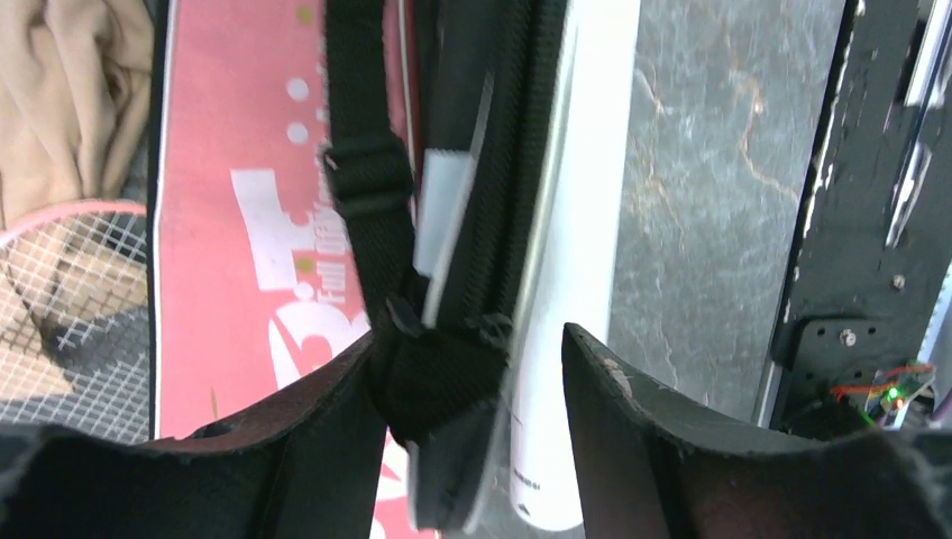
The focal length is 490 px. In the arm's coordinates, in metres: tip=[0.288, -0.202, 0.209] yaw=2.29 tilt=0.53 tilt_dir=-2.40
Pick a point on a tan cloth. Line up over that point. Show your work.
Tan cloth: pixel (74, 42)
Going straight down, the gripper lands at: (477, 331)
Offset right in the picture ~ -0.215 m
Offset up in the picture ~ 0.096 m
Picture right, in the arm's axes = (cos(yaw), sin(yaw)) = (cos(2.29), sin(2.29)) = (-0.659, 0.752)
Picture up, in the arm's axes = (-sin(yaw), cos(yaw)) = (-0.752, -0.659)
Move = offset right * picture right + offset up * picture up = -0.215 * (-0.659, 0.752) + 0.096 * (-0.752, -0.659) = (0.069, -0.225) m
Target = tip + move = (0.288, -0.202) + (0.069, -0.225) = (0.357, -0.427) m
Distance to move = sqrt(0.069**2 + (-0.225)**2) = 0.235 m
Already lined up (within 0.02 m)? 0.235 >= 0.02, so no
